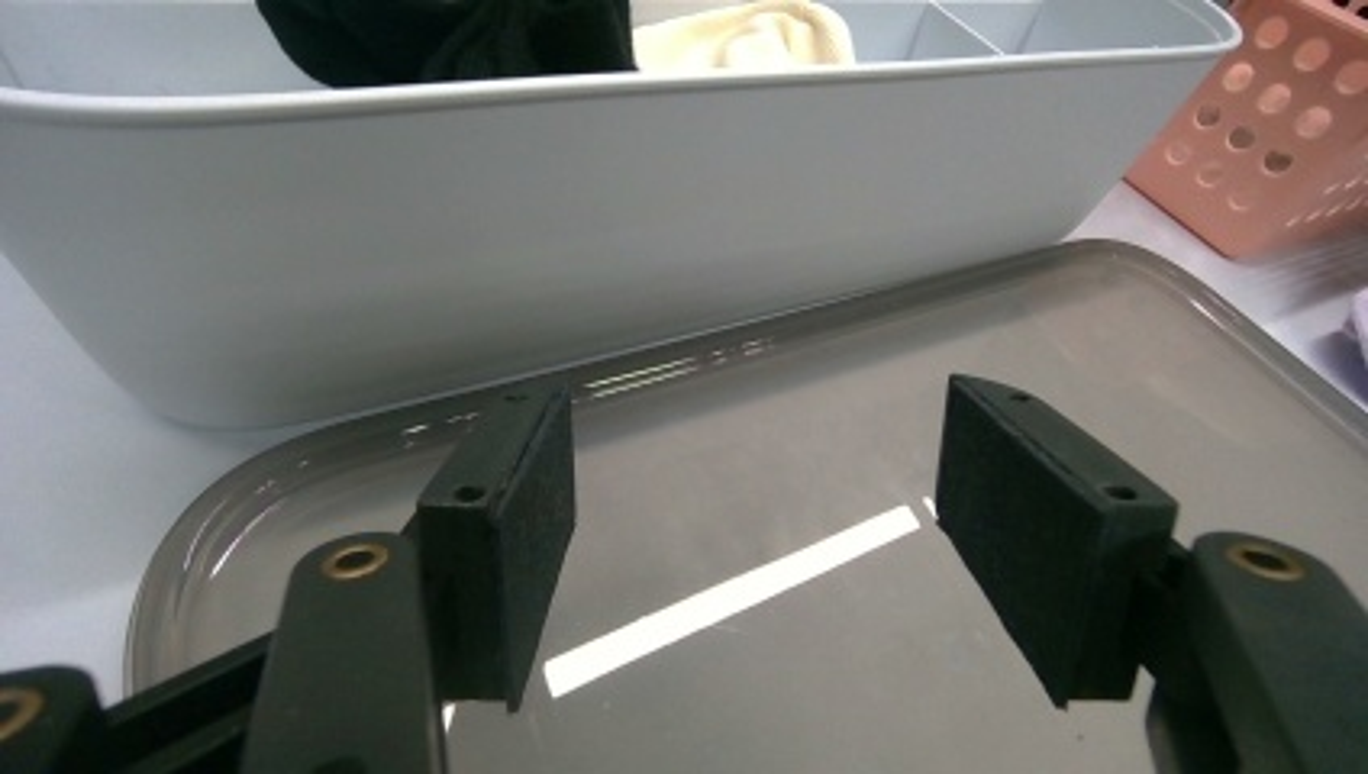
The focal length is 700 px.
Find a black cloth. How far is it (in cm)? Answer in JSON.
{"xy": [359, 40], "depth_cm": 12.0}
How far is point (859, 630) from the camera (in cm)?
14.0
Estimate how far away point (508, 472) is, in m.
0.072
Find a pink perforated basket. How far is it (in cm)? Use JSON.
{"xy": [1250, 169], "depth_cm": 25.3}
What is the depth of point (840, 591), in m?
0.145
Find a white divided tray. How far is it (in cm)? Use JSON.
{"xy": [311, 249], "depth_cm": 11.0}
